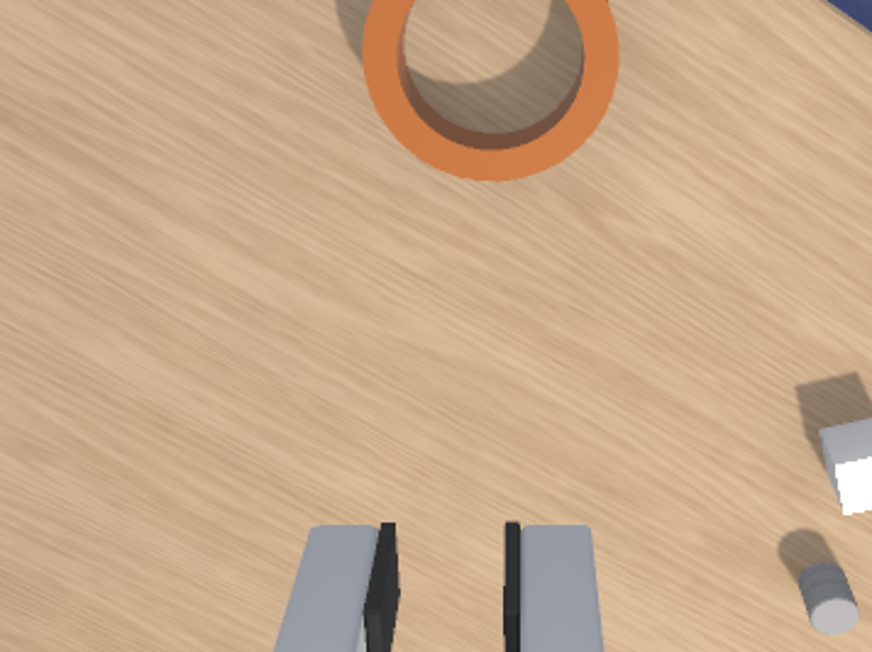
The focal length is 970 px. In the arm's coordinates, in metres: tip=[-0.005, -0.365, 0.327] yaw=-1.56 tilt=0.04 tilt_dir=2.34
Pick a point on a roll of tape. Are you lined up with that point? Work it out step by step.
Roll of tape: pixel (448, 135)
Going straight down, the gripper lands at: (515, 57)
Offset right in the picture ≈ -0.027 m
Offset up in the picture ≈ -0.029 m
Picture right, in the arm's axes = (cos(yaw), sin(yaw)) = (cos(-1.56), sin(-1.56)) = (0.011, -1.000)
Picture up, in the arm's axes = (-sin(yaw), cos(yaw)) = (1.000, 0.011)
Move = offset right * picture right + offset up * picture up = -0.027 * (0.011, -1.000) + (-0.029) * (1.000, 0.011) = (-0.029, 0.027) m
Target = tip + move = (-0.005, -0.365) + (-0.029, 0.027) = (-0.034, -0.338) m
Length of the move = sqrt((-0.029)^2 + 0.027^2) = 0.040 m
Lined up (within 0.02 m)? 0.040 >= 0.02, so no
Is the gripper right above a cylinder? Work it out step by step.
Cylinder: pixel (829, 599)
Going straight down, the gripper lands at: (515, 57)
Offset right in the picture ≈ 0.157 m
Offset up in the picture ≈ -0.271 m
Picture right, in the arm's axes = (cos(yaw), sin(yaw)) = (cos(-1.56), sin(-1.56)) = (0.011, -1.000)
Picture up, in the arm's axes = (-sin(yaw), cos(yaw)) = (1.000, 0.011)
Move = offset right * picture right + offset up * picture up = 0.157 * (0.011, -1.000) + (-0.271) * (1.000, 0.011) = (-0.269, -0.160) m
Target = tip + move = (-0.005, -0.365) + (-0.269, -0.160) = (-0.274, -0.525) m
Length of the move = sqrt((-0.269)^2 + (-0.160)^2) = 0.313 m
Lined up (within 0.02 m)? 0.313 >= 0.02, so no
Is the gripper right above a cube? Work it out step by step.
Cube: pixel (863, 465)
Going straight down, the gripper lands at: (515, 57)
Offset right in the picture ≈ 0.163 m
Offset up in the picture ≈ -0.186 m
Picture right, in the arm's axes = (cos(yaw), sin(yaw)) = (cos(-1.56), sin(-1.56)) = (0.011, -1.000)
Picture up, in the arm's axes = (-sin(yaw), cos(yaw)) = (1.000, 0.011)
Move = offset right * picture right + offset up * picture up = 0.163 * (0.011, -1.000) + (-0.186) * (1.000, 0.011) = (-0.184, -0.165) m
Target = tip + move = (-0.005, -0.365) + (-0.184, -0.165) = (-0.189, -0.530) m
Length of the move = sqrt((-0.184)^2 + (-0.165)^2) = 0.247 m
Lined up (within 0.02 m)? 0.247 >= 0.02, so no
